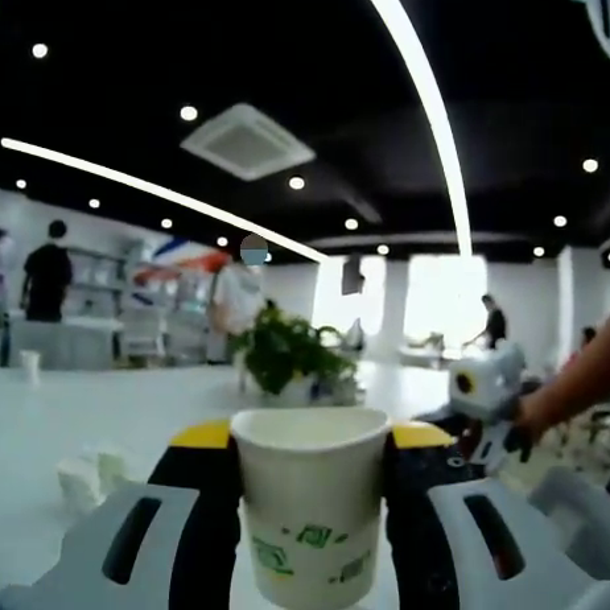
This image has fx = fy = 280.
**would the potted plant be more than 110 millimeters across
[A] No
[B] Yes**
[B]

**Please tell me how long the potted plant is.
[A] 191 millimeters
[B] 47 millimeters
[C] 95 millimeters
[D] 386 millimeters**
[D]

